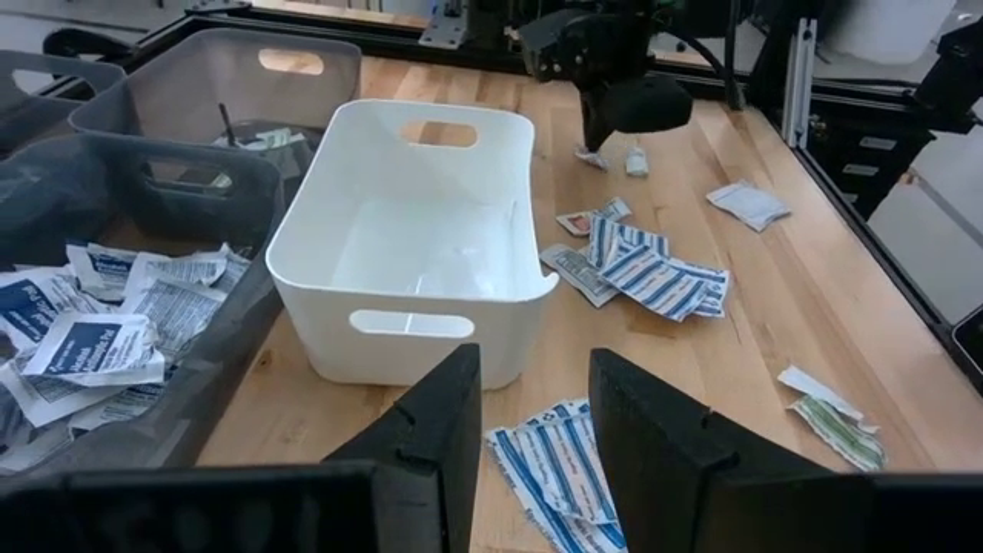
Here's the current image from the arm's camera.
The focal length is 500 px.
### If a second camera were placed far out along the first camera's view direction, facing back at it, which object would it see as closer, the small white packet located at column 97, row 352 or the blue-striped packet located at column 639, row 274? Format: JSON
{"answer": "the blue-striped packet"}

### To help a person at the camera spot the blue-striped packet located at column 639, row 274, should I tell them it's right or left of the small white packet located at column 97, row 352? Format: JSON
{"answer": "right"}

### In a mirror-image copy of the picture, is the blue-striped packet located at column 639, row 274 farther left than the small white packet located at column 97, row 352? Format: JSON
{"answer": "yes"}

